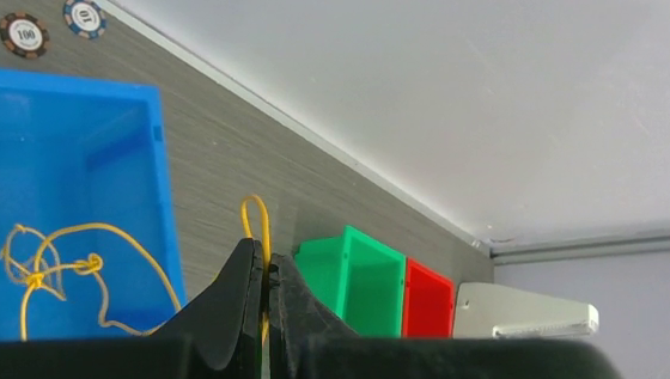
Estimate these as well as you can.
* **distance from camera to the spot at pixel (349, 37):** 53.2 centimeters.
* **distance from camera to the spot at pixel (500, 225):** 95.5 centimeters.
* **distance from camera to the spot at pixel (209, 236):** 52.7 centimeters.
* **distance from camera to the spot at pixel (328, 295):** 55.8 centimeters.
